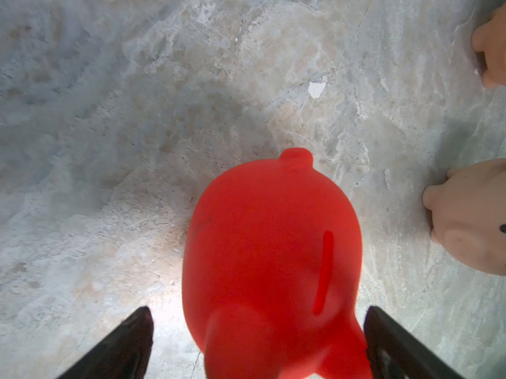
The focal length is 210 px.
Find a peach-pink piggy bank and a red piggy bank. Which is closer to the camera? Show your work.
Peach-pink piggy bank: pixel (497, 207), depth ≈ 19.0 cm
Red piggy bank: pixel (271, 271), depth ≈ 8.9 cm
Comparison: 8.9 < 19.0
Closer to the camera: red piggy bank
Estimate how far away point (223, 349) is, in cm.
7.8
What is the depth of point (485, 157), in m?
0.294
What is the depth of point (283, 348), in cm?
8.2
